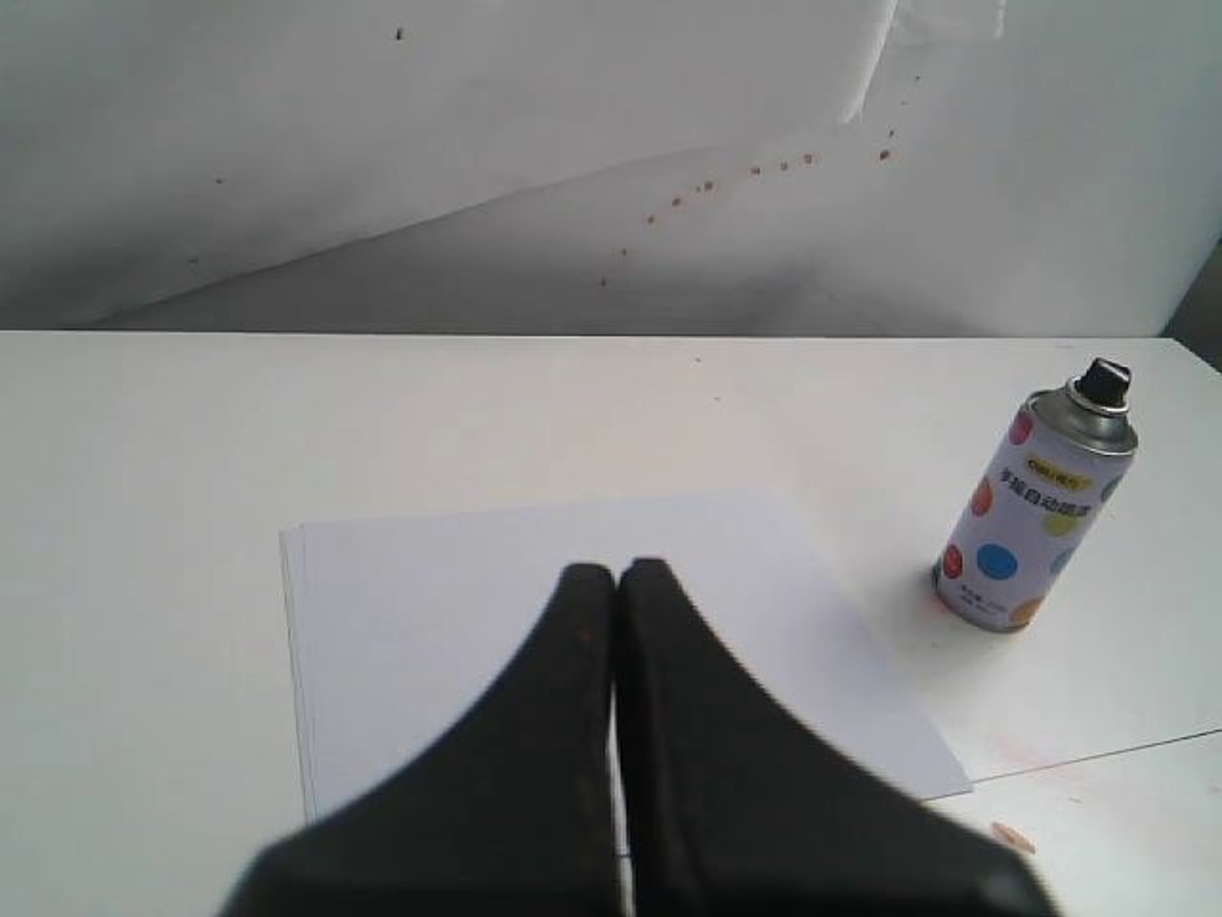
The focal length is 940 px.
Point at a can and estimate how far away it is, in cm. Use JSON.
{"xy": [1058, 467], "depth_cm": 48.5}
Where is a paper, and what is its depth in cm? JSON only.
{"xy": [409, 610], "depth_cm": 47.3}
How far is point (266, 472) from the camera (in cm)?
52.6
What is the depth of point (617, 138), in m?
0.719
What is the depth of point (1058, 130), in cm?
84.9
